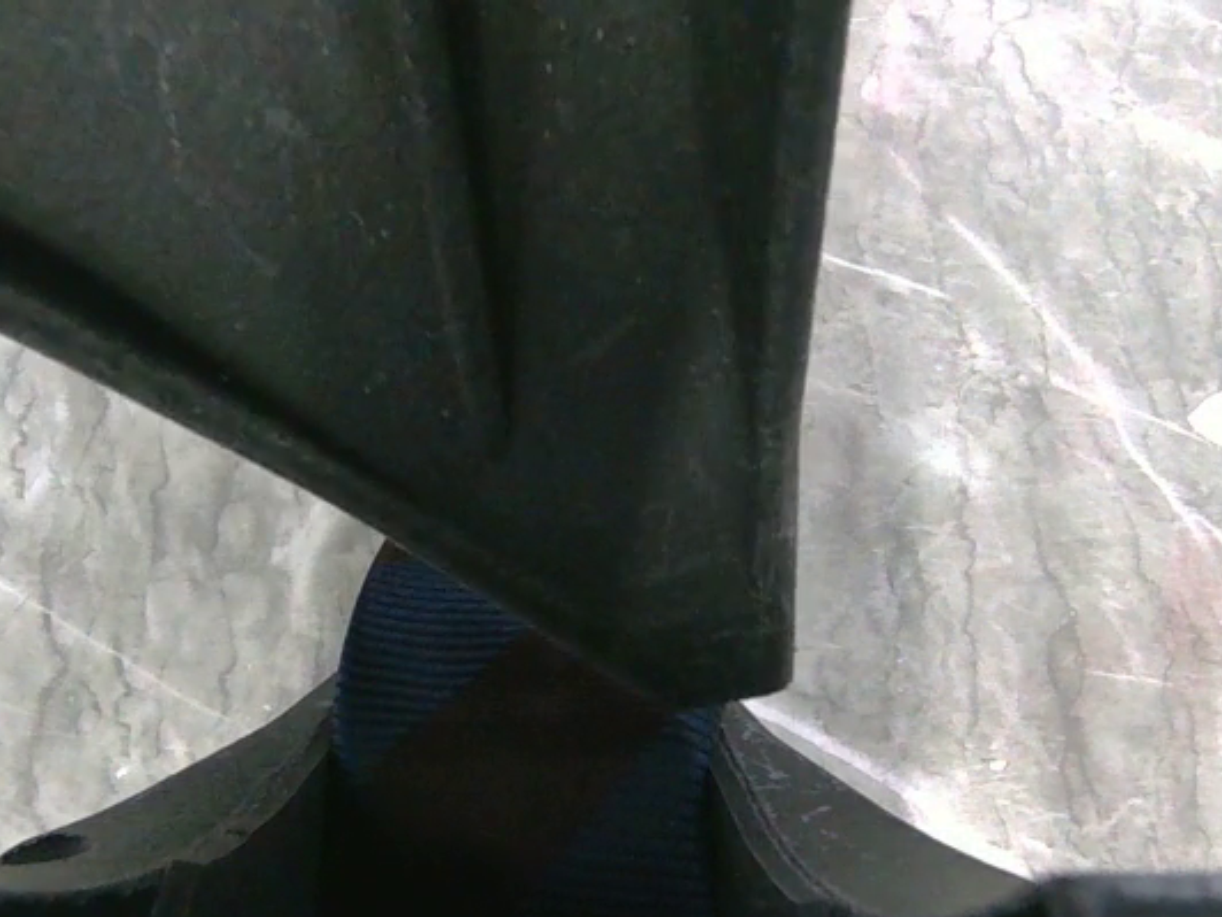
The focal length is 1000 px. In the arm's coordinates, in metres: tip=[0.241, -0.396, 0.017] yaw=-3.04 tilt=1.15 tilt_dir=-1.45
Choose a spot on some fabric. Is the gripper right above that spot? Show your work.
Fabric: pixel (520, 885)
Where the gripper would land: (535, 674)
Error right in the image ≈ 0.003 m
Error up in the image ≈ -0.027 m
Image right, in the arm's axes = (cos(yaw), sin(yaw)) = (cos(-3.04), sin(-3.04)) = (-0.995, -0.101)
Image up, in the arm's axes = (-sin(yaw), cos(yaw)) = (0.101, -0.995)
Move = error right × image right + error up × image up = 0.003 × (-0.995, -0.101) + (-0.027) × (0.101, -0.995) = (-0.006, 0.027) m
Target = tip + move = (0.241, -0.396) + (-0.006, 0.027) = (0.235, -0.369) m
Distance to move = √((-0.006)² + 0.027²) = 0.028 m
Lined up (within 0.02 m)? 0.028 ≥ 0.02, so no
